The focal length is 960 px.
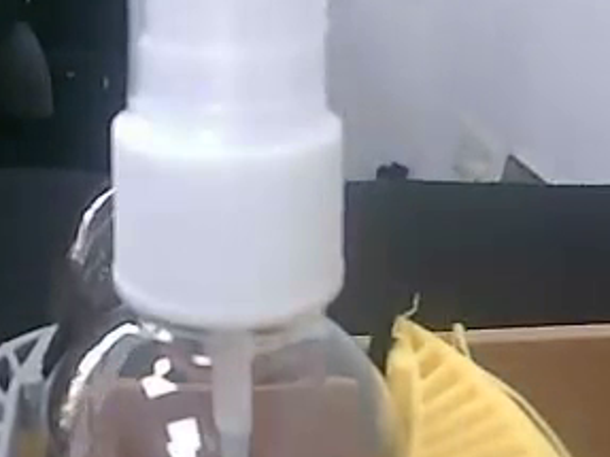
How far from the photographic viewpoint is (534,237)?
0.410 m

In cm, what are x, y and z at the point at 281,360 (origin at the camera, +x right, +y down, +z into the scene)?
(-0.3, 1.4, 10.4)

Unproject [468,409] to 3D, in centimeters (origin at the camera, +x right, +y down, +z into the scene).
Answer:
(1.8, 2.0, 11.2)

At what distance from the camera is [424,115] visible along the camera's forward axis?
150.6 cm

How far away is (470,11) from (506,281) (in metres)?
1.065

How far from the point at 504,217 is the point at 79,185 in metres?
0.180

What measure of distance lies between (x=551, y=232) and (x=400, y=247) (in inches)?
2.93

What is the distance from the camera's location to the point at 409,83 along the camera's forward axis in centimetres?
151.2

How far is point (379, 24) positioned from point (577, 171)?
0.464 m

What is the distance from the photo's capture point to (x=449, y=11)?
1.411 metres

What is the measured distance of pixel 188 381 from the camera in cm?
10.2

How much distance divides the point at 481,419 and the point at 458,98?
135.6 centimetres

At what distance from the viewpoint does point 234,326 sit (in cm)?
10.1

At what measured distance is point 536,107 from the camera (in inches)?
50.00

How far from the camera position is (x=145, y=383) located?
4.07 inches

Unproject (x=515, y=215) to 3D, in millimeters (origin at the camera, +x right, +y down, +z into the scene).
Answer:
(89, -6, 427)

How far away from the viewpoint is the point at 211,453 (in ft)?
0.329
